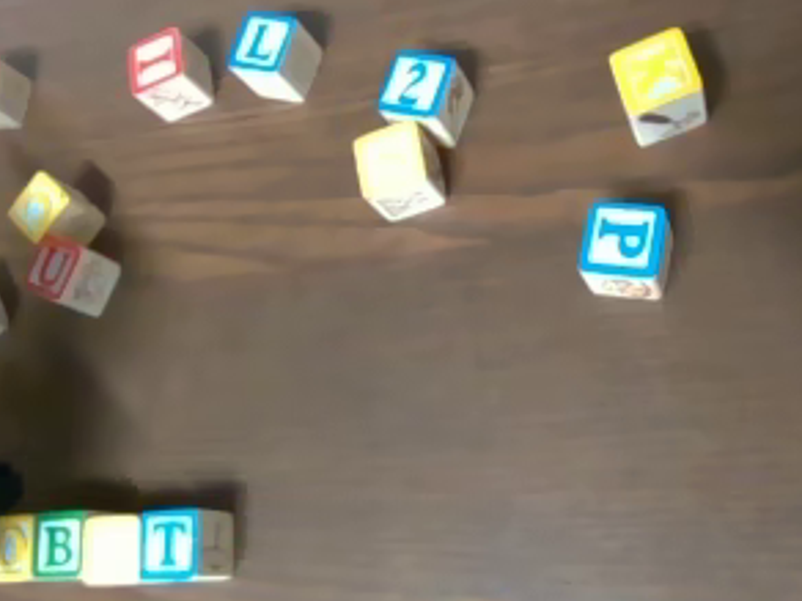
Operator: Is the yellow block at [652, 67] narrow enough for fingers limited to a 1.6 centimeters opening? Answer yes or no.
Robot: no
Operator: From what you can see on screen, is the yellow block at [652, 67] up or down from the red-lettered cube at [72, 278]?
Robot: up
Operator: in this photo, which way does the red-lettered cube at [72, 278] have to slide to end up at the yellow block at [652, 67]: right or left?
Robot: right
